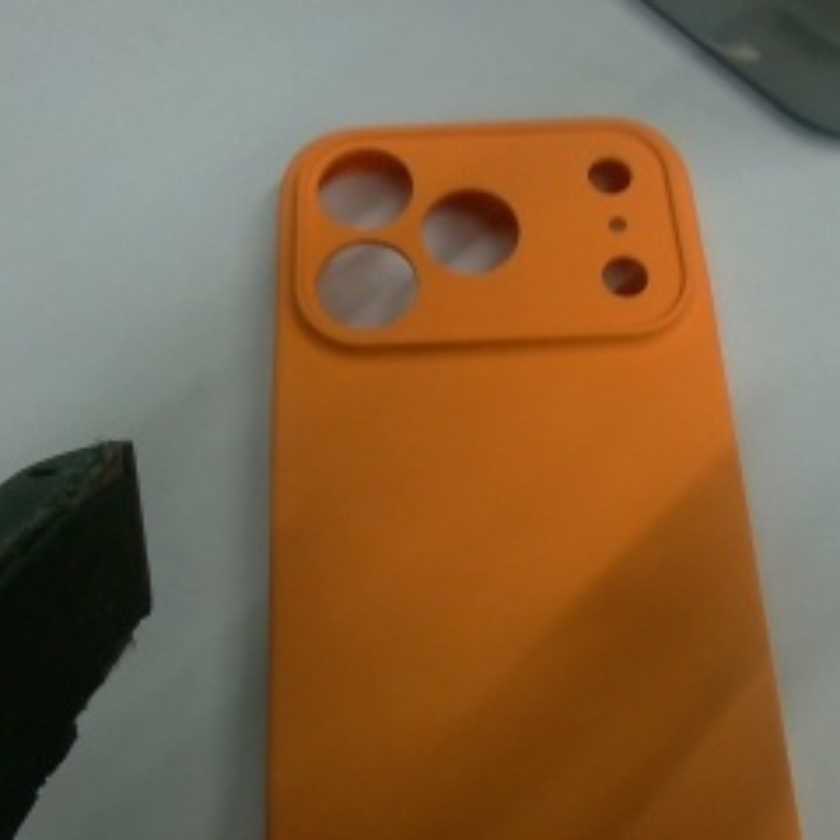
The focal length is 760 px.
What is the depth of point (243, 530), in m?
0.133
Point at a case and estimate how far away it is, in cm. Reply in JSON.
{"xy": [526, 509], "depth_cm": 12.0}
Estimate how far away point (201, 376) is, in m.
0.141
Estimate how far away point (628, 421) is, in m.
0.124
